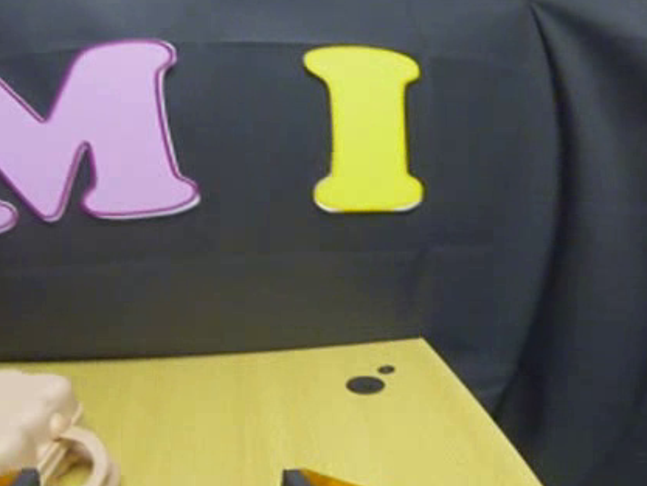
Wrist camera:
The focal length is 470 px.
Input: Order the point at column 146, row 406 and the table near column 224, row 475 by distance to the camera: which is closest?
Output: The table near column 224, row 475
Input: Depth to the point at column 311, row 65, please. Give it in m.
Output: ~0.570 m
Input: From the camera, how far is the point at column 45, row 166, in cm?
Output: ~51.6 cm
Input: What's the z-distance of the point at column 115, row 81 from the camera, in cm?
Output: ~50.5 cm
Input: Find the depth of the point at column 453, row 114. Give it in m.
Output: ~0.651 m
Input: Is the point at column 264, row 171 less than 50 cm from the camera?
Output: No
